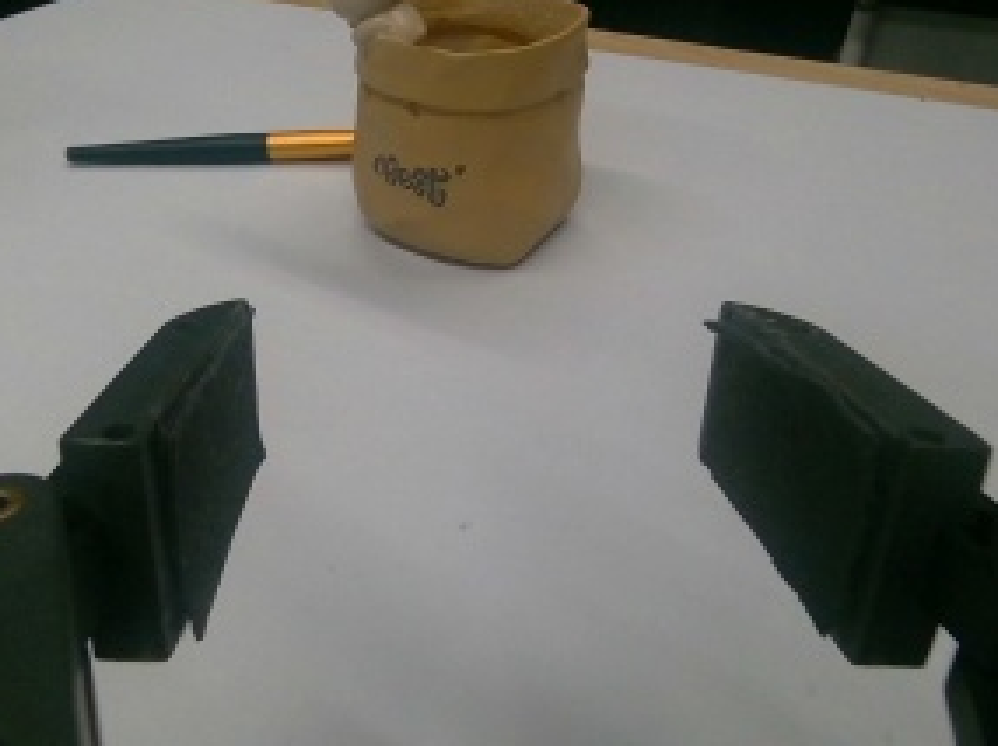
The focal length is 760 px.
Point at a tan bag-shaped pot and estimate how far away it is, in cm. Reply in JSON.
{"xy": [470, 96], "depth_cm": 23.1}
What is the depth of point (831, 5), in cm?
149.6
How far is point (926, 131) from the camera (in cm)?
33.7
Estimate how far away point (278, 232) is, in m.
0.300
